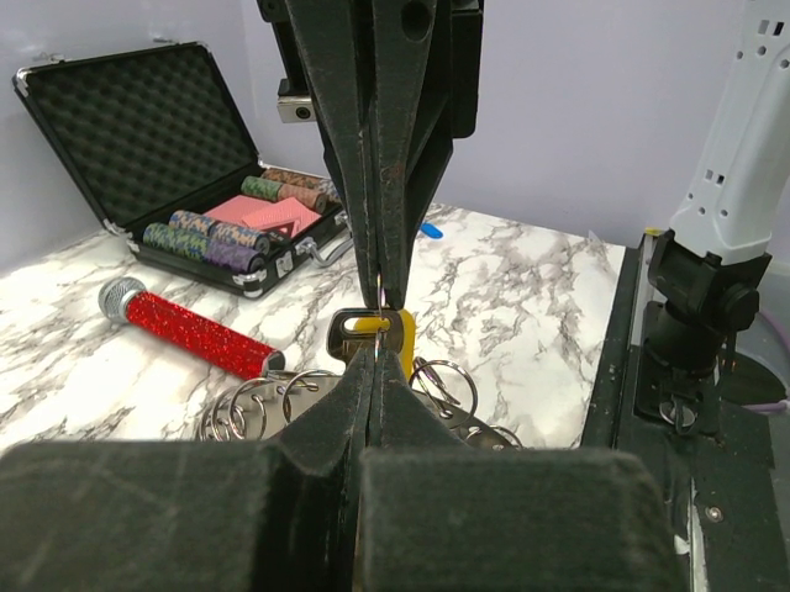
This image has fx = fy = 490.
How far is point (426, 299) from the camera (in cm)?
59.5
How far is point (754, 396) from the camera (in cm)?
47.7
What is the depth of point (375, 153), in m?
0.139
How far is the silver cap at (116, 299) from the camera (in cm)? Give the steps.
True span ≈ 4.9 cm
Opposite edges: (106, 317), (130, 277)
Span in the image = √((130 − 106)² + (317 − 277)²) = 47 px
Depth = focal length × true span ÷ span in the image = 490 × 4.9 ÷ 47 = 51.1 cm
